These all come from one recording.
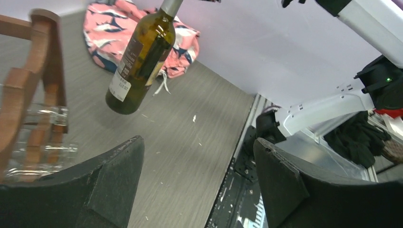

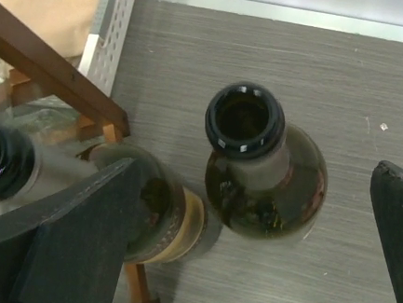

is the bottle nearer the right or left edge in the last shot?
right
